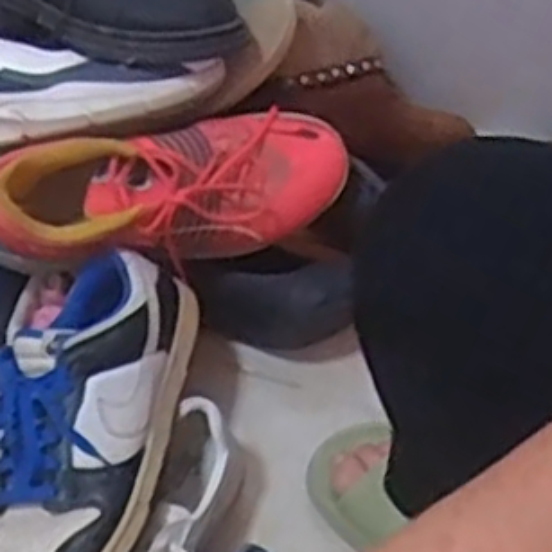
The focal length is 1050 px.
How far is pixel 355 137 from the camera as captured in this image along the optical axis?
94.4 cm

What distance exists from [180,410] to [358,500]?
142 mm

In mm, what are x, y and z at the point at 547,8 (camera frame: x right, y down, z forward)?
(249, -246, 940)

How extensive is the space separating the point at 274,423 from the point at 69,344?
21.6cm

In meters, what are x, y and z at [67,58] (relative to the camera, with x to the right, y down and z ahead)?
(-0.156, -0.163, 0.792)

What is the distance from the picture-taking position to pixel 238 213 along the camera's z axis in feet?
2.632

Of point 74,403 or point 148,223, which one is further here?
point 148,223

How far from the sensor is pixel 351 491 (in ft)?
2.486

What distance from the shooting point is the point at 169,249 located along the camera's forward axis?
80.2 centimetres

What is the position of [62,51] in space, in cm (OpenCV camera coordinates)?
(-16.0, -16.9, 79.4)

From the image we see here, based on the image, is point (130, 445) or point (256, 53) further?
point (256, 53)

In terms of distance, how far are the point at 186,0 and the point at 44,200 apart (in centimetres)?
19.1

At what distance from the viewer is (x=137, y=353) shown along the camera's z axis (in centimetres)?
73.7

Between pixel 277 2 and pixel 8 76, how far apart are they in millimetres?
215

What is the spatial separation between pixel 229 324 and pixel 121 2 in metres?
0.277

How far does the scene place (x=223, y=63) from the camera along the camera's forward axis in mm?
824

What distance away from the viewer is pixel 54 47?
0.803 metres

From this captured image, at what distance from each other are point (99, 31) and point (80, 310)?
0.213 meters

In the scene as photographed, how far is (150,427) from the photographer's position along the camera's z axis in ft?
2.370

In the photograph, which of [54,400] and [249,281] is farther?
[249,281]

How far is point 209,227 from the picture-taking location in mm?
797
